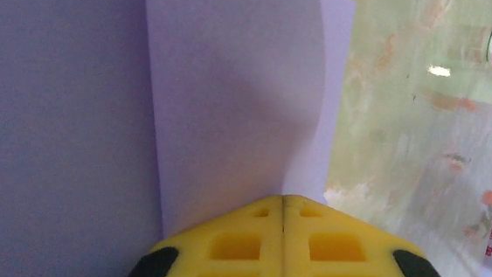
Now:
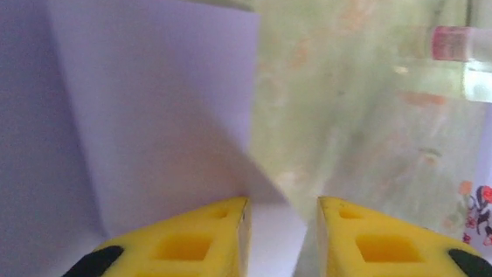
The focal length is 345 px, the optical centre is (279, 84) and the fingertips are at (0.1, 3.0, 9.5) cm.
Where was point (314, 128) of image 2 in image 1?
[387, 136]
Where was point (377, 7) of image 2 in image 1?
[455, 3]
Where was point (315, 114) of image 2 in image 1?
[390, 119]
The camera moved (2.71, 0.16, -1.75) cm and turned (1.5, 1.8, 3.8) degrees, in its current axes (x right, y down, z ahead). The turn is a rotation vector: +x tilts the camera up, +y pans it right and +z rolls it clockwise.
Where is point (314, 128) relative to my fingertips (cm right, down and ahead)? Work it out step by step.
Same point in image 1: (387, 136)
Lens distortion: small
With the camera's turn undone = (387, 136) rotated by (-1.5, -1.8, -3.8) degrees = (379, 138)
Parallax in x = 379 - 314 = 65 px
Pixels from centre = 379 - 279 = 100 px
Depth = (focal length × move right - pixels from centre × move ahead) / parallax = (345 × 2.71 - 100 × (-1.75)) / 65 = (934.95 - (-175)) / 65 = 1109.95 / 65 = 17.1 cm
Right of the camera = (x - centre x) × depth / focal length = (314 - 279) × 17.1 / 345 = 1.7 cm
Down from the camera = (y - centre y) × depth / focal length = (128 - 84) × 17.1 / 345 = 2.2 cm
From the fingertips = (right, down, depth) - fingertips = (1.7, 2.2, 17.1) - (0.1, 3.0, 9.5) = (1.6, -0.8, 7.6) cm
Between the fingers? no
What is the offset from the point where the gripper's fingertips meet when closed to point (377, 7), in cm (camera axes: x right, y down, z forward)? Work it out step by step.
Same point in image 1: (455, 3)
Lens distortion: small
With the camera's turn undone = (455, 3) rotated by (-1.5, -1.8, -3.8) degrees = (435, 3)
Parallax in x = 435 - 377 = 58 px
Pixels from centre = 435 - 279 = 156 px
Depth = (focal length × move right - pixels from centre × move ahead) / parallax = (345 × 2.71 - 156 × (-1.75)) / 58 = (934.95 - (-273)) / 58 = 1207.95 / 58 = 20.8 cm
Right of the camera = (x - centre x) × depth / focal length = (377 - 279) × 20.8 / 345 = 5.9 cm
Down from the camera = (y - centre y) × depth / focal length = (7 - 84) × 20.8 / 345 = -4.6 cm
From the fingertips = (right, down, depth) - fingertips = (5.9, -4.6, 20.8) - (0.1, 3.0, 9.5) = (5.8, -7.6, 11.3) cm
Between the fingers? no
